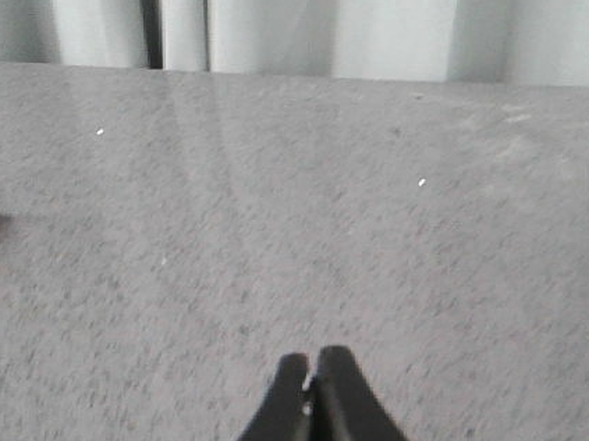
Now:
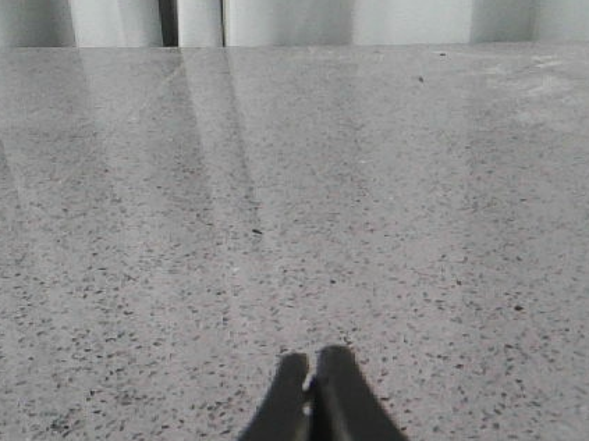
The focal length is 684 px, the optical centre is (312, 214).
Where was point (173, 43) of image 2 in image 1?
[158, 65]
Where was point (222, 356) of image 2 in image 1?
out of view
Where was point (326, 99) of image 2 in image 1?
[307, 154]
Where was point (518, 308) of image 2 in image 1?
[469, 436]
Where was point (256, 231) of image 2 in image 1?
[241, 331]
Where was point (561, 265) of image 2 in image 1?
[509, 385]
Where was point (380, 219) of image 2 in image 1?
[353, 319]
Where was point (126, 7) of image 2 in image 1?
[111, 28]
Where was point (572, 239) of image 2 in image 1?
[521, 354]
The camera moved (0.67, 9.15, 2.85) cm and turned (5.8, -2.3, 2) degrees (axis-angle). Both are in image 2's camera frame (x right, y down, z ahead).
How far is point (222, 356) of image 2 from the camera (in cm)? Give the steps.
In image 1: out of view, so can't triangulate
Estimated depth ≈ 24.7 cm
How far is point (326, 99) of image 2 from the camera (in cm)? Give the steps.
In image 1: (307, 154)
Lens distortion: small
Without the rotation = (307, 154) rotated by (-5.8, 2.3, -2) degrees = (334, 223)
Disparity in y = 223 − 99 = 124 px
Pixels from centre = 223 − 214 = 9 px
Depth = (focal length × move down − pixels from centre × move ahead) / disparity = (684 × 9.15 − 9 × 2.85) / 124 = (6258.6 − 25.65) / 124 = 6232.95 / 124 = 50.3 cm
